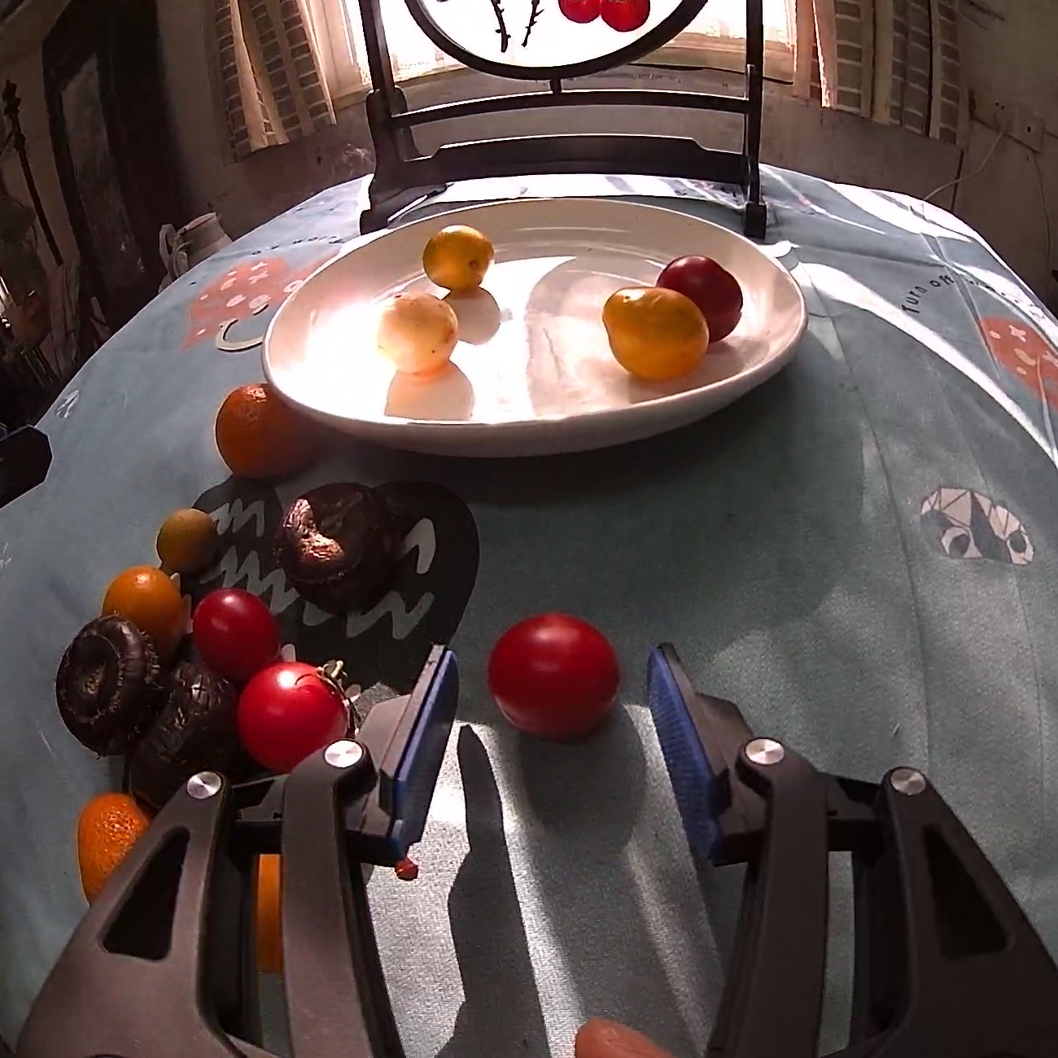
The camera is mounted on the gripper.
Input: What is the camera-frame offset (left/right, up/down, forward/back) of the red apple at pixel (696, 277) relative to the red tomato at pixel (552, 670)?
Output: right by 5.9 cm; up by 13.6 cm; forward by 7.8 cm
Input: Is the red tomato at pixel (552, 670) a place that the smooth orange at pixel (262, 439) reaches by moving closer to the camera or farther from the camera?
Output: closer
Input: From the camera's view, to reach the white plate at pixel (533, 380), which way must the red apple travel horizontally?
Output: left
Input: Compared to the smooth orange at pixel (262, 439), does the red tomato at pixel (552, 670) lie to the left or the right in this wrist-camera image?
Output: right
